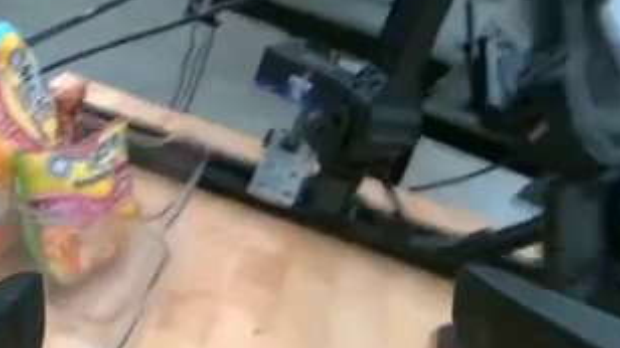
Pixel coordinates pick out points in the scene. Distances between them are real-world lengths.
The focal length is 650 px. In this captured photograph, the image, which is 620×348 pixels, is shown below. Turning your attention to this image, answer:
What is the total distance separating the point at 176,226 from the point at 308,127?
0.181 meters

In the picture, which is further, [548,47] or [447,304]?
[447,304]

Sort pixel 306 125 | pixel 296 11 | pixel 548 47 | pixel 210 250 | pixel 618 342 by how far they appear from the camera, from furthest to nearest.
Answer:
pixel 296 11 → pixel 306 125 → pixel 210 250 → pixel 548 47 → pixel 618 342

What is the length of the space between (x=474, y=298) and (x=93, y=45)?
11.224 ft

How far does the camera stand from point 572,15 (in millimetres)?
484

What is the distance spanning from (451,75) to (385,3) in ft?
0.591

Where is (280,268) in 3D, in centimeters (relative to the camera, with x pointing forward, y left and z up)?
(62.5, 3.0, -9.0)

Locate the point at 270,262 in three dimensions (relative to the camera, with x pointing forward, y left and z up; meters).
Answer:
(0.629, 0.040, -0.085)

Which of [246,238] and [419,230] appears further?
[419,230]

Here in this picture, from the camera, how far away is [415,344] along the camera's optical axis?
594 millimetres

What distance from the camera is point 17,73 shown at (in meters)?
0.494

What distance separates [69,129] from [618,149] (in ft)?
1.356

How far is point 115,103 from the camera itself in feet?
2.673

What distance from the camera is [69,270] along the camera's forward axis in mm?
480

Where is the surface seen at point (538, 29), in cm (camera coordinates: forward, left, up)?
(49.7, -15.7, 10.2)

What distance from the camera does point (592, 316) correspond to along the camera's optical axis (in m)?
0.092

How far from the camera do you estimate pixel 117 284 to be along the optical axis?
1.707ft

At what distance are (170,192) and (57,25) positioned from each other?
2.987 meters

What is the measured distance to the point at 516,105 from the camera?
0.498m

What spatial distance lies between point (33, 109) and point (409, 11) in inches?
13.72

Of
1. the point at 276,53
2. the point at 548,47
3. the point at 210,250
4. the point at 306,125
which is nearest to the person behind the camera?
the point at 548,47

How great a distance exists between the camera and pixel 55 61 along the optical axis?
2.904 metres

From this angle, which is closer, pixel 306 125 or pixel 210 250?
pixel 210 250
